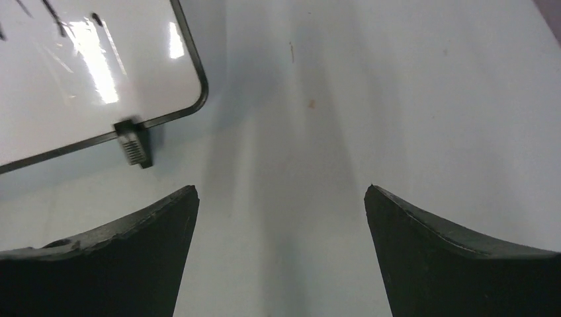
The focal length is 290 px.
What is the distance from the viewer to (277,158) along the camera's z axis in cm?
21.9

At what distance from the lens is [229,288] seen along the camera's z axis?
0.182 meters

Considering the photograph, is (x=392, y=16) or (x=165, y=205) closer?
(x=165, y=205)

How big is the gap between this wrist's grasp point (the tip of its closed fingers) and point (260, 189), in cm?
6.1

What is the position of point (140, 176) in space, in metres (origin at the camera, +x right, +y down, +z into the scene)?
(-0.108, 0.012, 0.215)

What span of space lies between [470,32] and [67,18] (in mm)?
325

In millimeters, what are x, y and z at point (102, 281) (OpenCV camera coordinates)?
(-46, 31, 71)

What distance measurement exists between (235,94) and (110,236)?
17.8cm

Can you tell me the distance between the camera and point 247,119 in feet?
0.765

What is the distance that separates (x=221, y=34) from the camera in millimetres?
271

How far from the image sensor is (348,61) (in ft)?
0.838

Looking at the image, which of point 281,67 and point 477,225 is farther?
point 281,67

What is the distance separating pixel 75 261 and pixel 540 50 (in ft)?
1.191

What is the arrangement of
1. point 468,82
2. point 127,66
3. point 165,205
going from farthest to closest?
point 468,82 → point 127,66 → point 165,205

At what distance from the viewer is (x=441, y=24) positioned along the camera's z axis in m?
0.272

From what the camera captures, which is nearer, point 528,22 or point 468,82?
point 468,82

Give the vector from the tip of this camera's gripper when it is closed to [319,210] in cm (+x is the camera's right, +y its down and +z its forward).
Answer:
(2.7, 1.9, 5.2)

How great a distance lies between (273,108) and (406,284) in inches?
6.70

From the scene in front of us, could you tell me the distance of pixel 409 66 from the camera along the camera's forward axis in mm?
252

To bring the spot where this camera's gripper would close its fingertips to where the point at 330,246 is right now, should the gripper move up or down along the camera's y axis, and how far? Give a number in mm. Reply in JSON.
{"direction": "down", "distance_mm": 41}

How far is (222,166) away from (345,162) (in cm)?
9.3

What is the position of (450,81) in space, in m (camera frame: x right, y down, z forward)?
(0.146, -0.068, 0.245)

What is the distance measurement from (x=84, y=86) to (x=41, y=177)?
8.6 centimetres

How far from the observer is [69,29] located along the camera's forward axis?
174 millimetres

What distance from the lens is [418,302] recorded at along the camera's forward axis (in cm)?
9.1

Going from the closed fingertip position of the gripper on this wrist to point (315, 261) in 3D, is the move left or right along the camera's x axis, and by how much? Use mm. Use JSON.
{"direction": "right", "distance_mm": 22}

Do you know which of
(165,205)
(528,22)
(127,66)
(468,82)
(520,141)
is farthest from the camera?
(528,22)
